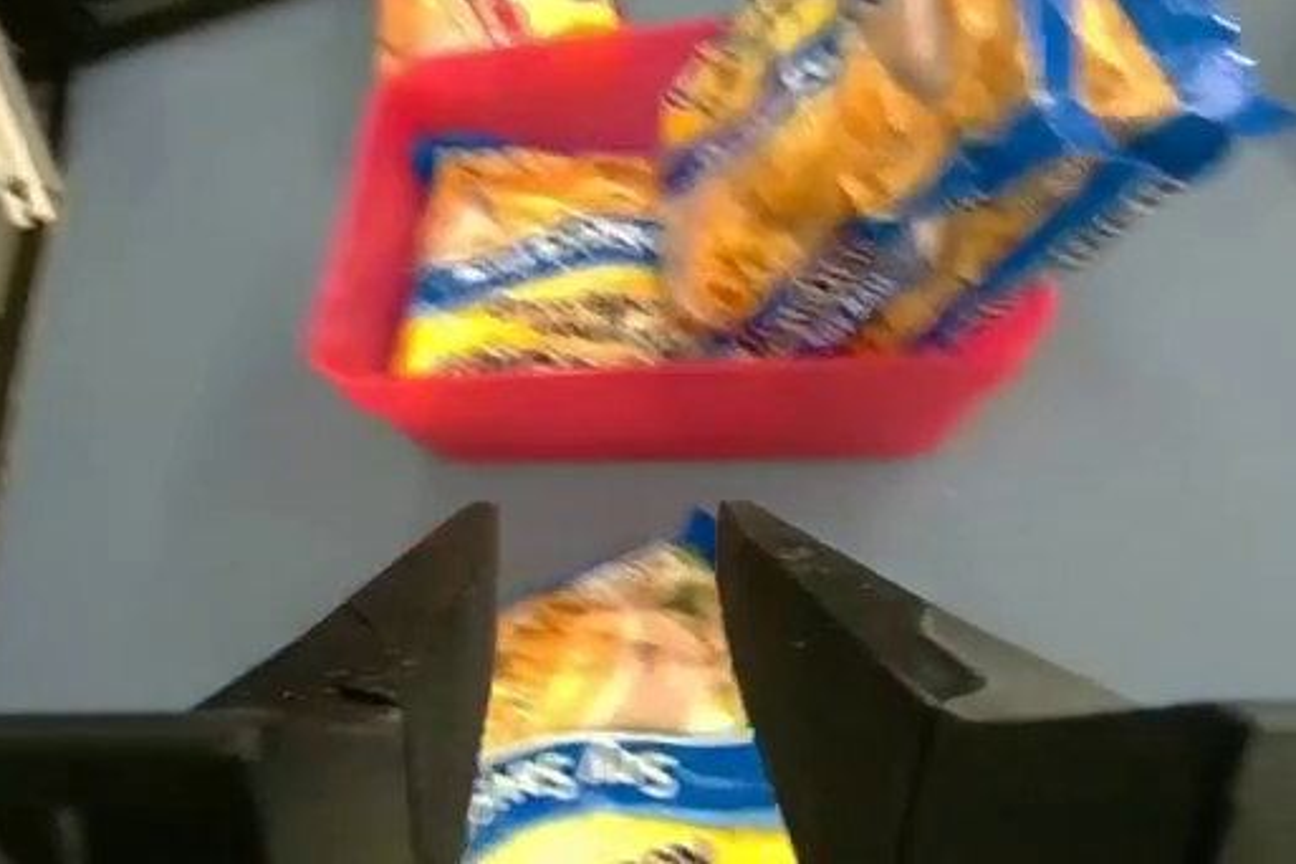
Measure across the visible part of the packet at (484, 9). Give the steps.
Physical size ≈ 9.8 cm
Edges: (381, 13), (613, 6)
Size in pixels = √((613 - 381)² + (13 - 6)²) = 232 px
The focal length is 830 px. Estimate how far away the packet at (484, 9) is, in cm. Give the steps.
Distance = focal length · physical size / size in pixels = 830 · 9.8 / 232 = 35.1 cm
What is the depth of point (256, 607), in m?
0.26
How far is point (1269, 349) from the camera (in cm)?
22.8
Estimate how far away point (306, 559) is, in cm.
26.6
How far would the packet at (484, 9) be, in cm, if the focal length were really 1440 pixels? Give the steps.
Distance = focal length · physical size / size in pixels = 1440 · 9.8 / 232 = 60.8 cm
